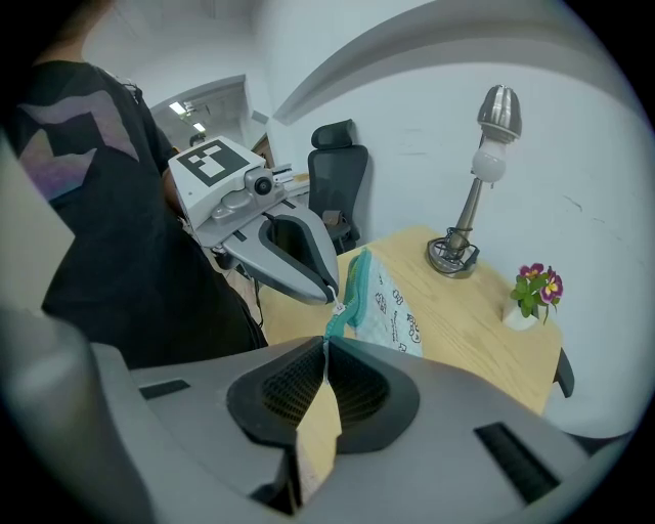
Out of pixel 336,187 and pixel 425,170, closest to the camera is pixel 425,170.
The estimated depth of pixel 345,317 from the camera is 5 in.
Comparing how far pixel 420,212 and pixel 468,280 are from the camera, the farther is pixel 420,212.
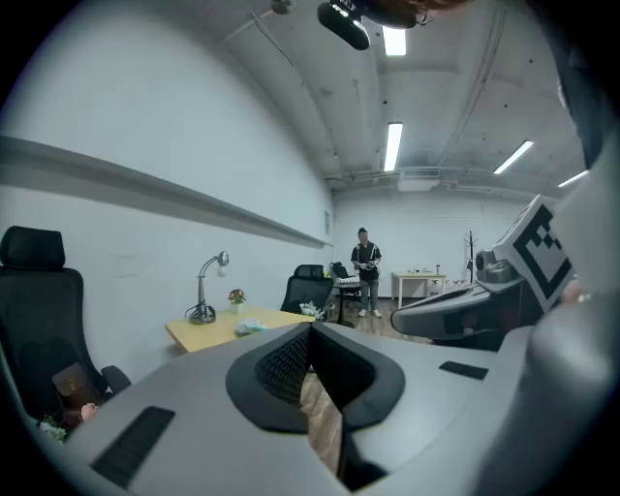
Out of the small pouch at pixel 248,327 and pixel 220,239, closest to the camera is the small pouch at pixel 248,327.
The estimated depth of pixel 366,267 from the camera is 100 in.
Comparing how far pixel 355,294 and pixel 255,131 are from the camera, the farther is pixel 355,294.
